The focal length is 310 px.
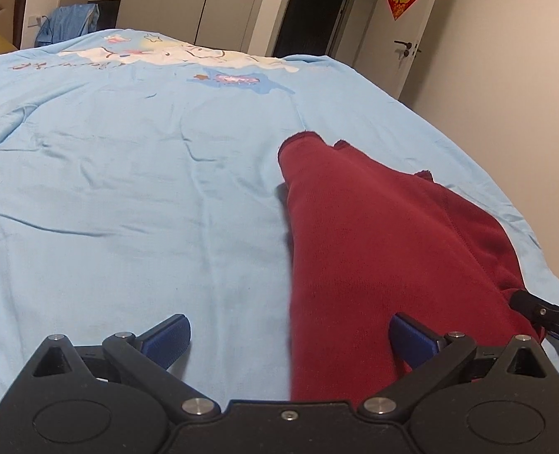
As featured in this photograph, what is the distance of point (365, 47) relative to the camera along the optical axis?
7.806ft

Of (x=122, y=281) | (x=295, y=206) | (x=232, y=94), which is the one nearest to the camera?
(x=122, y=281)

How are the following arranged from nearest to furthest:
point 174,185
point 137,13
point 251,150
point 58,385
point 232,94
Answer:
point 58,385 → point 174,185 → point 251,150 → point 232,94 → point 137,13

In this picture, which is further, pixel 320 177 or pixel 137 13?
pixel 137 13

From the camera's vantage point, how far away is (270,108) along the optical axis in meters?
0.54

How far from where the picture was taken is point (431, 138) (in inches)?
25.91

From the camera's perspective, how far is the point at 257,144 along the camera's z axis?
1.283 ft

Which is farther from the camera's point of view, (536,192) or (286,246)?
(536,192)

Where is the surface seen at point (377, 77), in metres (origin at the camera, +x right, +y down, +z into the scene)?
(0.775, -1.213, 2.197)

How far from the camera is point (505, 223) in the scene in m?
0.40

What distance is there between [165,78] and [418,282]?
683 mm

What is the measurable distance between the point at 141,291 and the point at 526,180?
1.71m

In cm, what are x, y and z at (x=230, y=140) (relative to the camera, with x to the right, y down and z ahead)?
(-6.3, -11.0, 38.0)

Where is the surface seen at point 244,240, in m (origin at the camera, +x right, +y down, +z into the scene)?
(-0.026, 0.010, 0.234)

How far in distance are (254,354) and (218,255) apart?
3.08 inches

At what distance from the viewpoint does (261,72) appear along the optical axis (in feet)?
2.91

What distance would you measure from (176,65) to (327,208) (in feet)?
2.72

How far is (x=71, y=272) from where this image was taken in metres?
0.17

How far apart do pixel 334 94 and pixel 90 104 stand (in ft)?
2.04

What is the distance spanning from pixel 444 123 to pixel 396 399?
2321 millimetres

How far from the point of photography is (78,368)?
6.4cm

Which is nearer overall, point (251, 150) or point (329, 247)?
point (329, 247)

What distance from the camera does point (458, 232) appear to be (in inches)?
10.28
